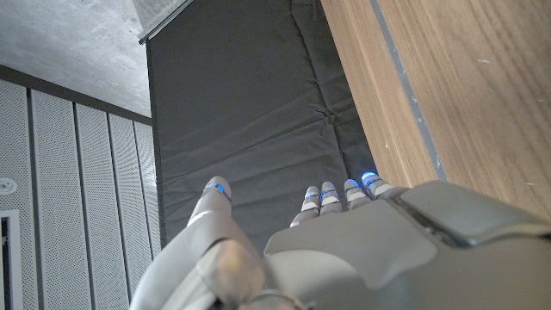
How far off is the dark curtain at pixel [257, 112] from the point at [275, 72] in millimeters? Use a full sentence.
distance from the point at [275, 72] to the dark curtain at pixel [257, 112] is roughly 148 mm
Give me the depth of the point at [123, 270]. Report lengths in millimeters. Use a full sentence.
The z-distance from the camera to the point at [123, 270] is 1217 mm.
Find the depth of the point at [305, 49]. Report lengths in millimeters. Use a full sentence.
From the lens, the point at [305, 49] is about 663 mm away.
